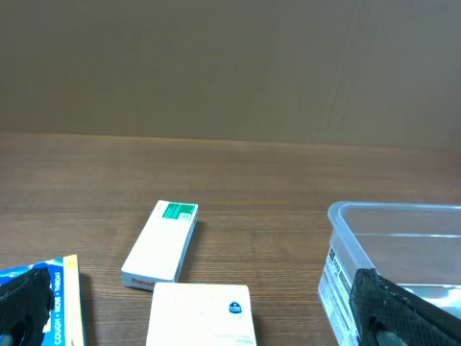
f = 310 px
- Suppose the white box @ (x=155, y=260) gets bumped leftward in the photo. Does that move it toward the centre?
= no
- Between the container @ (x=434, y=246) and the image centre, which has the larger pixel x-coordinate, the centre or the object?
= the object
